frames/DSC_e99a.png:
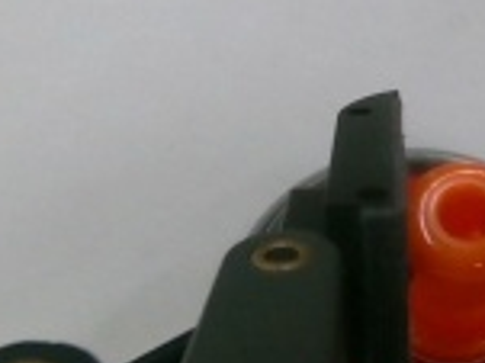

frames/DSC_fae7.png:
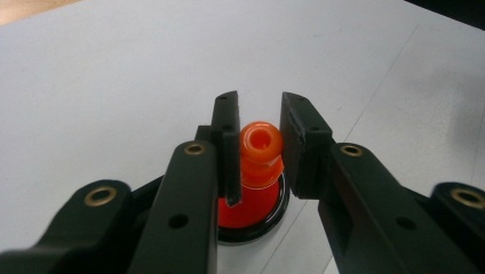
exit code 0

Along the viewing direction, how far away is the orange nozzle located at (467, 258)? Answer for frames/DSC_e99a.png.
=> 89 mm
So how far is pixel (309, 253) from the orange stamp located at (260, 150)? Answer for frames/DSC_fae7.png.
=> 79 mm
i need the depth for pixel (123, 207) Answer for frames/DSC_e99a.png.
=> 159 mm
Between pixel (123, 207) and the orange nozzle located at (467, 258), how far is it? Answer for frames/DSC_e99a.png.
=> 88 mm
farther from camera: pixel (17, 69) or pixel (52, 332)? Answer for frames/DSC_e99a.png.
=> pixel (17, 69)
